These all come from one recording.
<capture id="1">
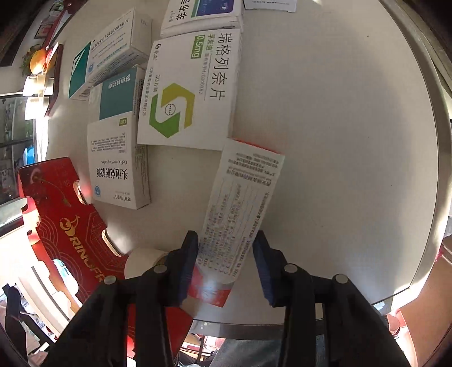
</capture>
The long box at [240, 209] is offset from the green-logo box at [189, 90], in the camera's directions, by 1 in to the right, 3 in down and 0 in forward.
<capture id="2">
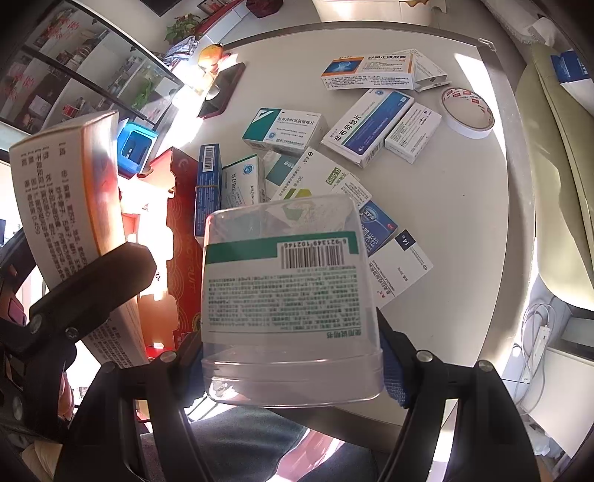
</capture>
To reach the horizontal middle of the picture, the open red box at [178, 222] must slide right.
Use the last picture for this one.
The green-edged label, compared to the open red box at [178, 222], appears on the right side in the image.
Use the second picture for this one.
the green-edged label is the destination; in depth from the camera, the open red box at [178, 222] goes closer
